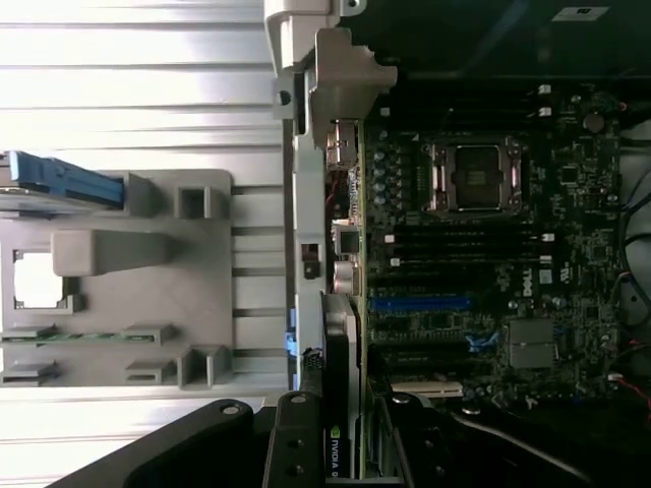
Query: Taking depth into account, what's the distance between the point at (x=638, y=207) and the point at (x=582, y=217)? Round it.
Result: around 4cm
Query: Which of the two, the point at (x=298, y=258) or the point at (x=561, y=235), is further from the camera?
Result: the point at (x=561, y=235)
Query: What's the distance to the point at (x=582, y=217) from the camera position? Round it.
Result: around 38cm
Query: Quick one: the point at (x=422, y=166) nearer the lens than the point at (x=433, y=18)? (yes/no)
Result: no
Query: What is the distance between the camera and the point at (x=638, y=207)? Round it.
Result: around 36cm
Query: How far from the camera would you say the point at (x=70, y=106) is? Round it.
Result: around 38cm
